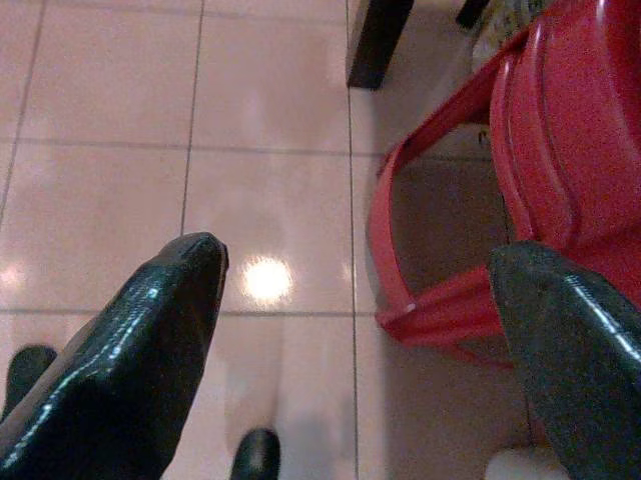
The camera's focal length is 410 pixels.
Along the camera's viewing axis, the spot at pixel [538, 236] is 13.0 inches out.
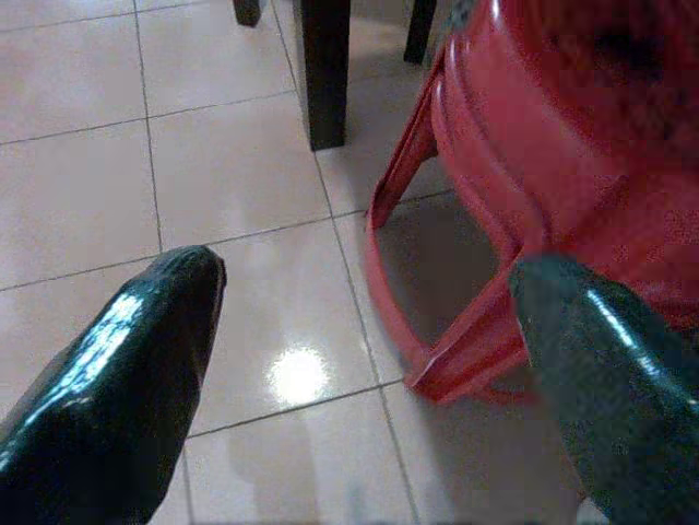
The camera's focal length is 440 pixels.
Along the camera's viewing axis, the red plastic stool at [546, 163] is 11.6 inches out.
